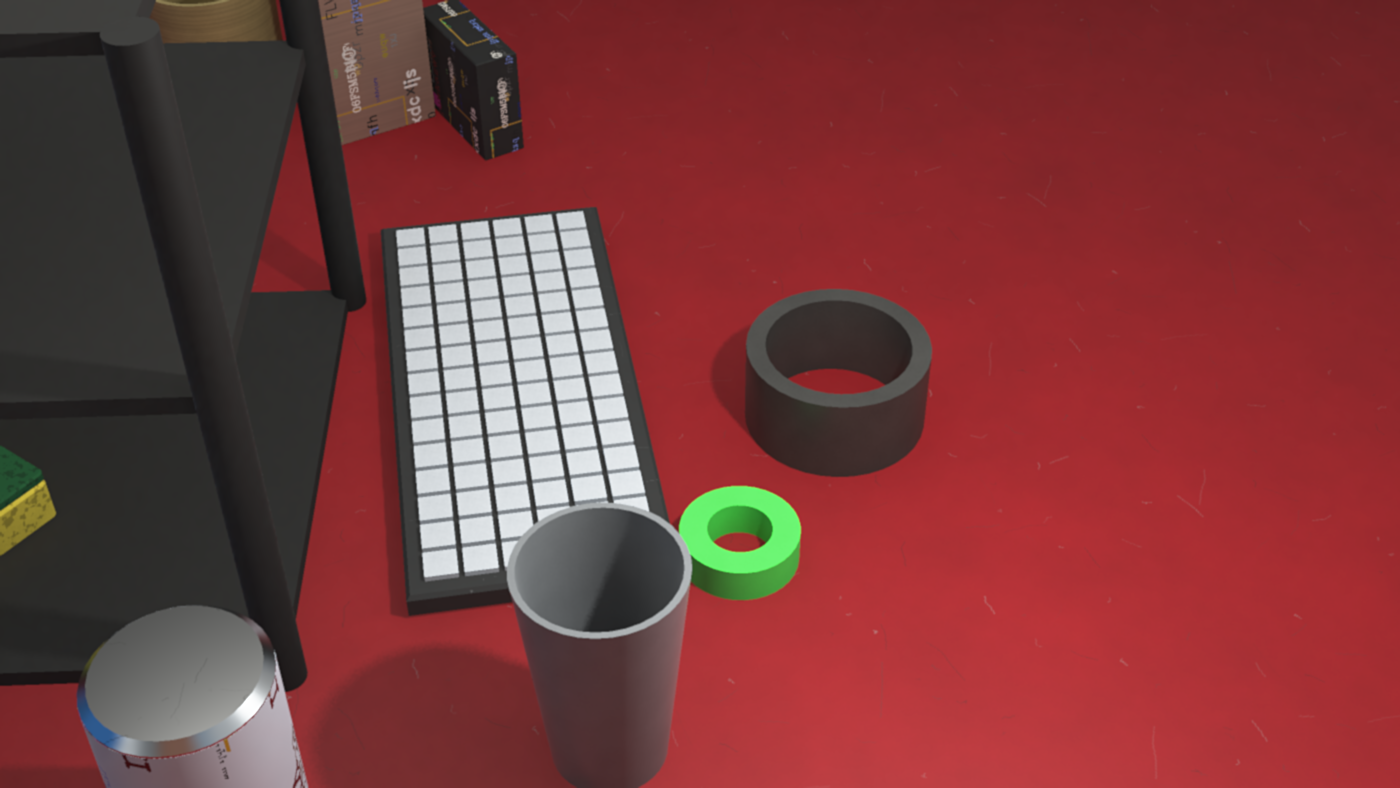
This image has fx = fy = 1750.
Query: Depth-wise, which is further back, the cup at pixel (603, 673) or the keyboard at pixel (505, 394)?
Result: The keyboard.
Query: is the spot at (571, 228) nearer to camera compared to the spot at (135, 41)
Answer yes or no.
Result: No.
Query: What's the camera's distance to the spot at (516, 361) (cm)?
Result: ~94.7 cm.
Query: the depth at the spot at (895, 347) (cm)?
Result: ~93.1 cm.
Query: What's the depth to the spot at (96, 5) (cm)?
Result: ~59.6 cm.
Query: How far does the spot at (1060, 1) lie from the point of view of this shot (cm)?
Result: ~127.5 cm.
